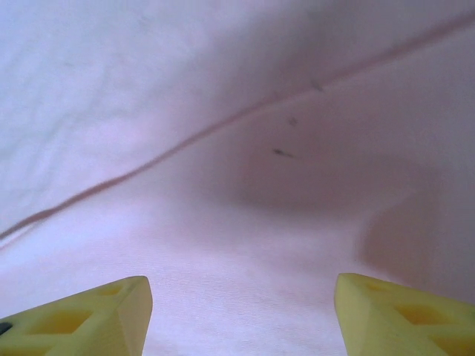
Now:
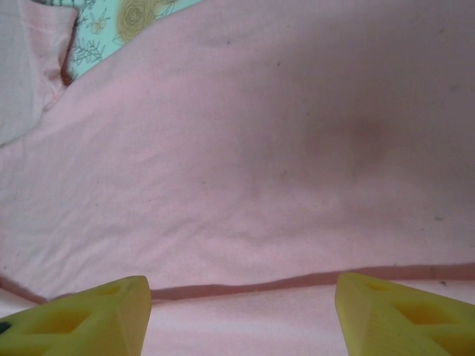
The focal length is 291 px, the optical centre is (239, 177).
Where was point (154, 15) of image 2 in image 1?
out of view
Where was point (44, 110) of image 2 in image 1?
out of view
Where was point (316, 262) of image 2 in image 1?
[195, 119]
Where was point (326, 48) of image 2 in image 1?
out of view
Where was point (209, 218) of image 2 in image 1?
[85, 107]
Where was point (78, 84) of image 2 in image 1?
out of view
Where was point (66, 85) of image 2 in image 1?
out of view
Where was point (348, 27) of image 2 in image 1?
out of view
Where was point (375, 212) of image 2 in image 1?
[244, 34]
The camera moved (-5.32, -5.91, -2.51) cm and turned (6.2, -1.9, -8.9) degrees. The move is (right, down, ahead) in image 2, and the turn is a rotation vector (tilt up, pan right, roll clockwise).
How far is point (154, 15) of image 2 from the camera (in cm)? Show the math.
Same point in image 1: out of view, so can't triangulate
Estimated depth ≈ 21.2 cm
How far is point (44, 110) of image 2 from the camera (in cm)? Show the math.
Same point in image 1: out of view, so can't triangulate
Estimated depth ≈ 27.6 cm
